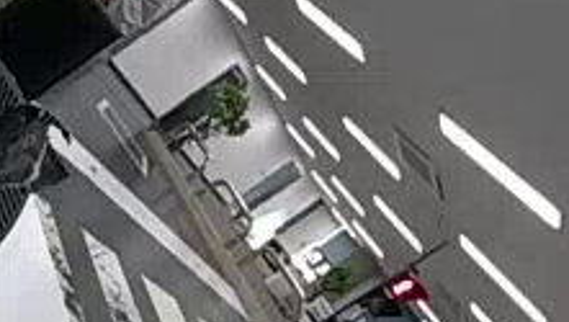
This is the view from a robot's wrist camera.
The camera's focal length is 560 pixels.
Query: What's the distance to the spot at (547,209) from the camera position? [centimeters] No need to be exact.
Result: 436 cm.
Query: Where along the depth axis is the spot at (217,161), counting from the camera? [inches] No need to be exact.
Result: That's 318 in.
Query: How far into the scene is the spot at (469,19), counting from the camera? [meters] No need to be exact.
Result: Somewhere near 3.62 m.
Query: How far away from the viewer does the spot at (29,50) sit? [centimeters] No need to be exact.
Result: Close to 192 cm.
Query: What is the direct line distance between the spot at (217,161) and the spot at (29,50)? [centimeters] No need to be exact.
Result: About 618 cm apart.
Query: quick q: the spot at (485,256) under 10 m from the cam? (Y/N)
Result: Y
